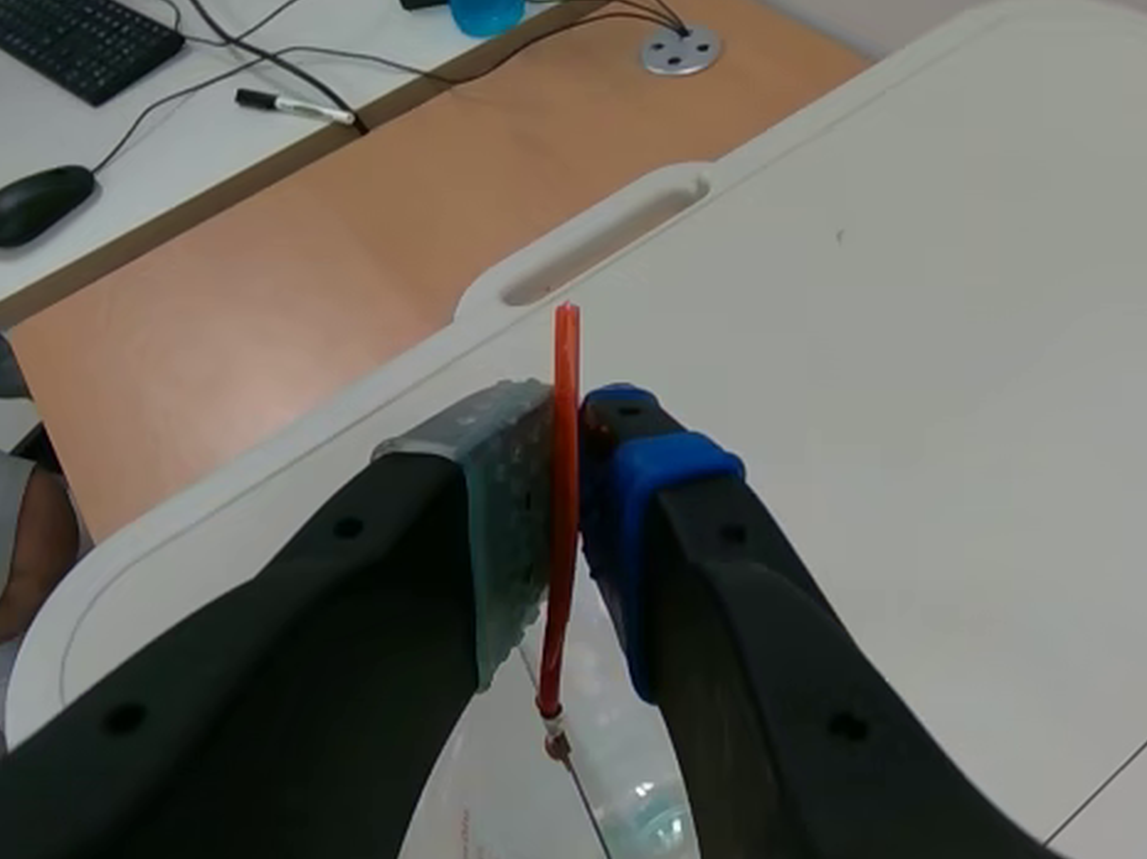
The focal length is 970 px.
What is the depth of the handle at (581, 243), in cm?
42.4
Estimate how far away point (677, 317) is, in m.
0.374
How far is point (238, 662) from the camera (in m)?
0.069
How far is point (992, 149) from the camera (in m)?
0.407
